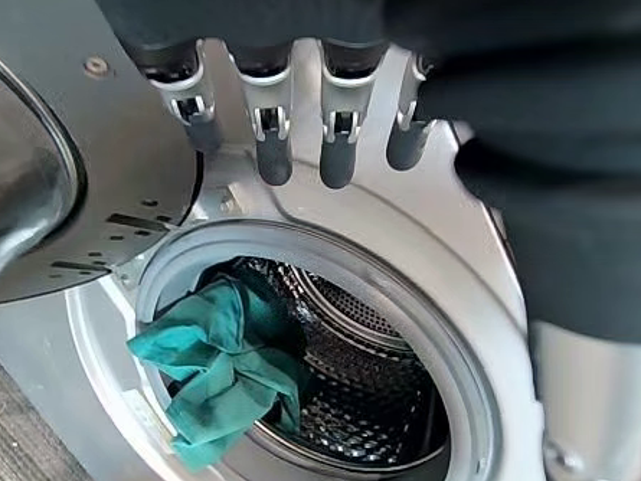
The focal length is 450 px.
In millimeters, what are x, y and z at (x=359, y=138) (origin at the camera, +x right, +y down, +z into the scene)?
(22, -58, 268)

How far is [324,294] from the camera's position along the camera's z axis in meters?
0.754

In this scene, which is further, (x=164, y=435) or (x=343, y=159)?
(x=164, y=435)

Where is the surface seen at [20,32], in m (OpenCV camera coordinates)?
(-0.097, -0.067, 0.150)

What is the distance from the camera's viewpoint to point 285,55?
0.105 metres

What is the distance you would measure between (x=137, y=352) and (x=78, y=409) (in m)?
0.174

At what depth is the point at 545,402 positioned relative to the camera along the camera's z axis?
9.0 cm

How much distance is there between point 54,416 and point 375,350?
1.565 ft

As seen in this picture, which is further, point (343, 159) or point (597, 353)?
point (343, 159)

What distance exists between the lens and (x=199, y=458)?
438 millimetres

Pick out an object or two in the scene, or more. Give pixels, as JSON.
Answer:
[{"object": "teal cloth", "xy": [219, 369]}]

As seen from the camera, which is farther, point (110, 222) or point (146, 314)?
point (146, 314)

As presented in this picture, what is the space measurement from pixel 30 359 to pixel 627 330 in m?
0.584

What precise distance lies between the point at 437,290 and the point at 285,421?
320 mm

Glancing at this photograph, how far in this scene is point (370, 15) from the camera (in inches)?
2.80

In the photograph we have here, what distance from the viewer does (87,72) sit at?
0.172m

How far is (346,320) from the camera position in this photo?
76.2 centimetres

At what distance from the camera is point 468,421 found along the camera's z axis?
315 millimetres
